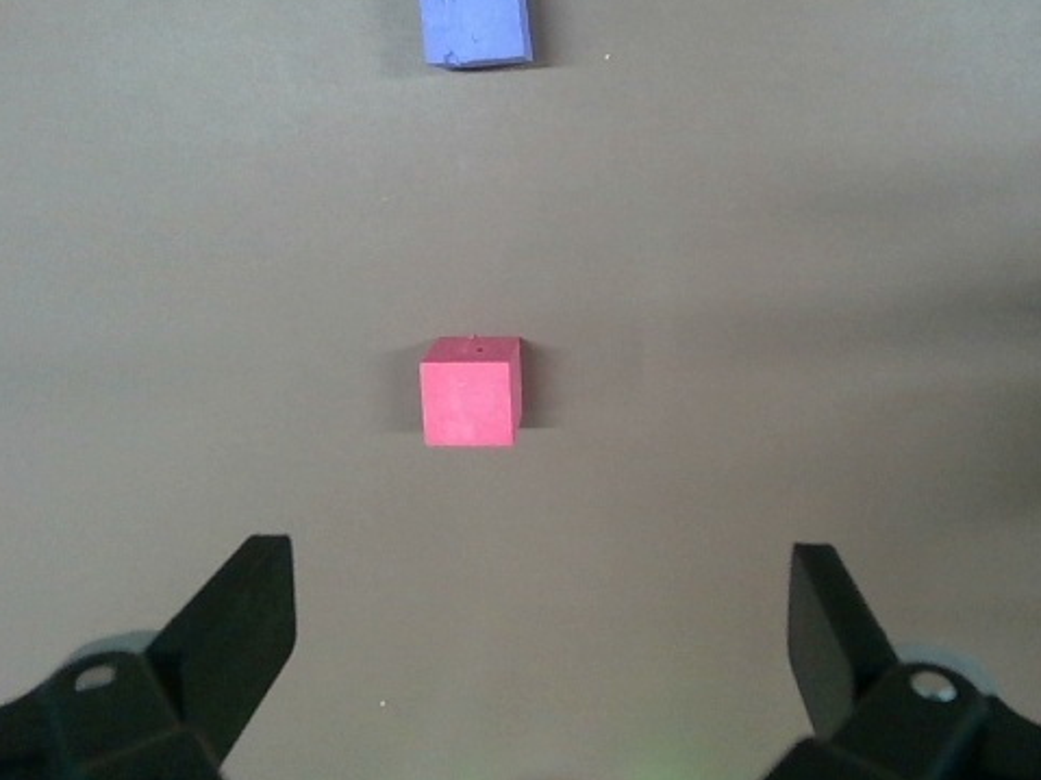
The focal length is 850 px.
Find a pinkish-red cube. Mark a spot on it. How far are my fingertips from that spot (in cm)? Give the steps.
Where the fingertips would meet: at (542, 590), depth ~ 16.4 cm
Pinkish-red cube: at (470, 372), depth ~ 55.1 cm
Ahead = object depth - fingertip depth = 55.1 - 16.4 = 38.7 cm
Right of the fingertips ~ -7.2 cm
Down from the fingertips ~ 0.3 cm
Total distance = sqrt(ahead**2 + right**2 + down**2) = sqrt(38.7**2 + (-7.2)**2 + 0.3**2) = 39.4 cm
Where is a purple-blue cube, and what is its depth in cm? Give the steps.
Position in the image: (474, 22)
Opposite edges: (423, 19), (526, 8)
Apparent size = sqrt((526 - 423)**2 + (19 - 8)**2) = 104 px
Physical size ~ 6.3 cm
Depth = focal length * physical size / apparent size = 850 * 6.3 / 104 = 51.5 cm
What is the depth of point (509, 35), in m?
0.511
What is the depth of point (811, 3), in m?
0.559
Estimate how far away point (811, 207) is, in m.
0.585
